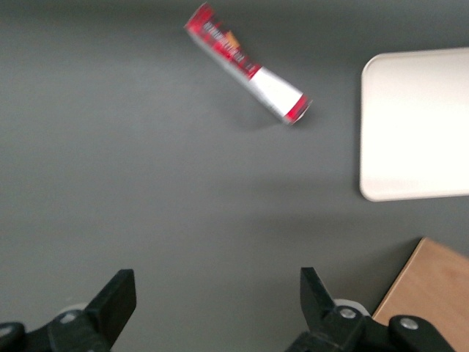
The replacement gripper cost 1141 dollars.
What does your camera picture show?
It shows a grey surface holding a narrow red and white packet, a pale item with rounded corners and a brown object, with my black gripper fingers at the bottom.
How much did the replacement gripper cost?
1141 dollars.
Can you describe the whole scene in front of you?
I'm looking at a plain grey surface with a slim red and white packet lying at an angle near the top. A pale, rounded-corner item is partly in view on the right, and part of a flat-looking brown object shows in the lower right corner. Two black gripper fingers reach in from the bottom edge.
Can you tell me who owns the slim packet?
No, I can't tell from the photo.
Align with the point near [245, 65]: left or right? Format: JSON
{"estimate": "right"}
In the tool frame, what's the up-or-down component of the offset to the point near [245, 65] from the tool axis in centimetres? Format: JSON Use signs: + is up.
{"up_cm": 17.3}
